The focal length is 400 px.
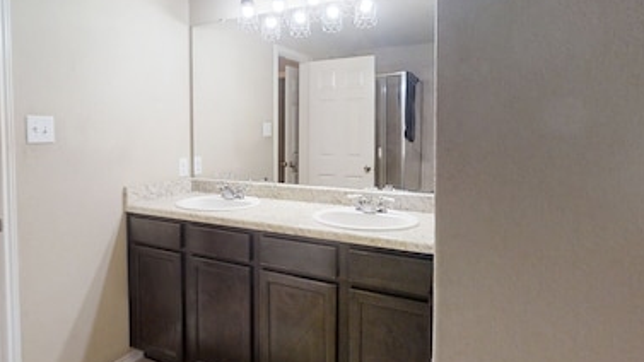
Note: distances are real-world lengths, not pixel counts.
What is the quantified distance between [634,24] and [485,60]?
0.20 meters

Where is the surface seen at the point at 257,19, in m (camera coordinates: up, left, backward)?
(0.98, 0.41, -2.31)

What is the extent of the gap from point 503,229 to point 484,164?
0.12 metres

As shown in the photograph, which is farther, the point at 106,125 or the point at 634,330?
the point at 106,125

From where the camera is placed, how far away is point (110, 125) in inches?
76.0

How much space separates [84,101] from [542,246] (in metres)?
1.90

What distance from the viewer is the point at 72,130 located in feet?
5.69

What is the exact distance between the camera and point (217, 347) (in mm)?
1964

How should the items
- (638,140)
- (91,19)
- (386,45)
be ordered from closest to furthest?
(638,140), (91,19), (386,45)

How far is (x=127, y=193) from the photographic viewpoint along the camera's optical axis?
209cm

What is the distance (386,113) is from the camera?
2.19 m

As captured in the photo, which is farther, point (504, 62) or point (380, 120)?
point (380, 120)

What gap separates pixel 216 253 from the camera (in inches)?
75.0

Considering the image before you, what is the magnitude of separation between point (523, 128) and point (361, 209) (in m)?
1.36

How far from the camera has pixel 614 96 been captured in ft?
2.19

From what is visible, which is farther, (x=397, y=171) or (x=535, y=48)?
(x=397, y=171)

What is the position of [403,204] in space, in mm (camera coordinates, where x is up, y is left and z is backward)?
(-105, -391, -2108)

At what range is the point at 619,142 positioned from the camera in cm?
67

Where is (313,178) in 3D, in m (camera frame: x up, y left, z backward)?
(0.02, 0.07, -2.34)

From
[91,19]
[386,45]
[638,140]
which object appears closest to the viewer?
[638,140]

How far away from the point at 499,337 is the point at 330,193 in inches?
59.9

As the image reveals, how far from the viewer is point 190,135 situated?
2.52m

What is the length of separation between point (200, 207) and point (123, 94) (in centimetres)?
73
